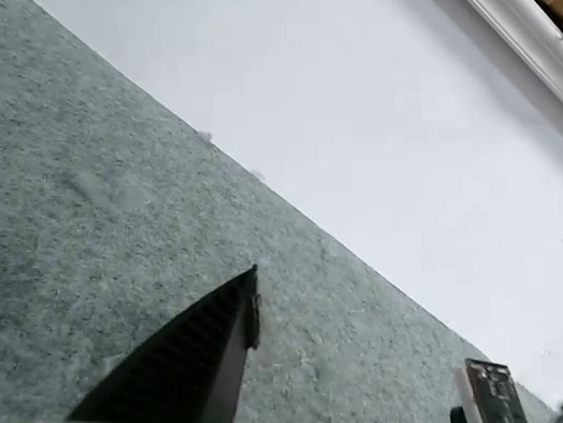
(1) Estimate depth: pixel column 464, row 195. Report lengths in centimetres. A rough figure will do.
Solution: 48 centimetres
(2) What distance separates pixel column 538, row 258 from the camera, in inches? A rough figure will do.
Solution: 20 inches
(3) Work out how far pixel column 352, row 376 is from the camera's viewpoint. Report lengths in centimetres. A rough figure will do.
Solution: 36 centimetres
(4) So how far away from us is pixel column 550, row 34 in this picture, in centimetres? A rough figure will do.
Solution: 39 centimetres
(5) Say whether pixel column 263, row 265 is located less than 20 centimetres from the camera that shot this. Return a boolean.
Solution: false
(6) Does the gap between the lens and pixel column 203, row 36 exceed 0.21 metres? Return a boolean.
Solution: true
